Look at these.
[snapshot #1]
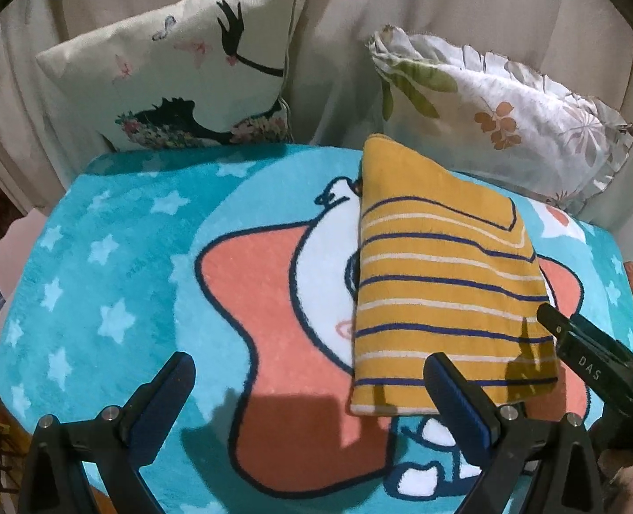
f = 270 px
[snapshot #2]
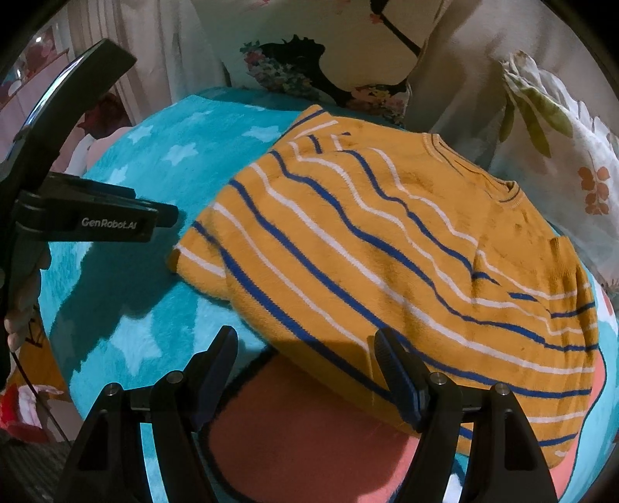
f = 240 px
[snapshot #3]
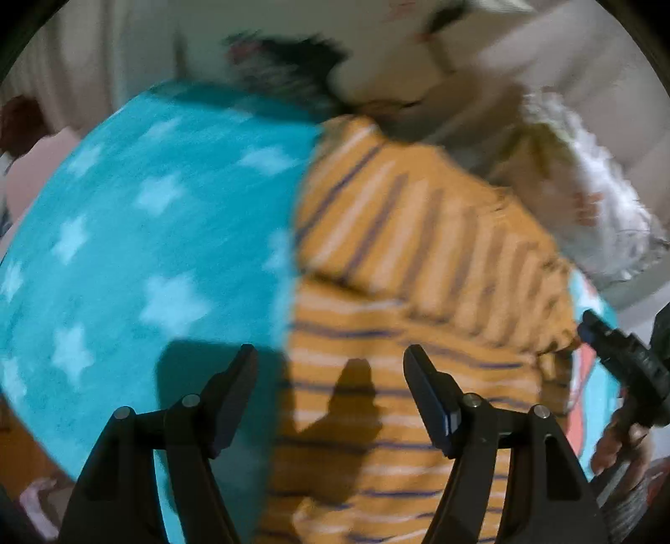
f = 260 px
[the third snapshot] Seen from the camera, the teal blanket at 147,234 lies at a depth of 177 mm.
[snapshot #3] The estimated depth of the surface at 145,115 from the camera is 226 mm.
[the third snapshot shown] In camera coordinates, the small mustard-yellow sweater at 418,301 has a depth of 177 mm.
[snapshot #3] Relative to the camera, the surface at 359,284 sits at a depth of 178 mm.
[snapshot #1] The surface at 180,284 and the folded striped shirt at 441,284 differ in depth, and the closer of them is the folded striped shirt at 441,284.
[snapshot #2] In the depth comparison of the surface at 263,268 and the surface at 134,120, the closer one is the surface at 263,268.
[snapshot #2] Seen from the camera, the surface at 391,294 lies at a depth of 133 mm.
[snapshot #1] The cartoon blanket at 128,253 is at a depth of 274 mm.
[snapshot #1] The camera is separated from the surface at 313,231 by 294 mm.
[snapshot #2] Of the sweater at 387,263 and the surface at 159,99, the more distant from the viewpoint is the surface at 159,99.
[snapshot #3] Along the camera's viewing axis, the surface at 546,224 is 311 mm out.
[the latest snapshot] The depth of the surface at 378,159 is 231 mm.
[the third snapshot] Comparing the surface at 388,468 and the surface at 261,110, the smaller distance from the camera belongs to the surface at 388,468.
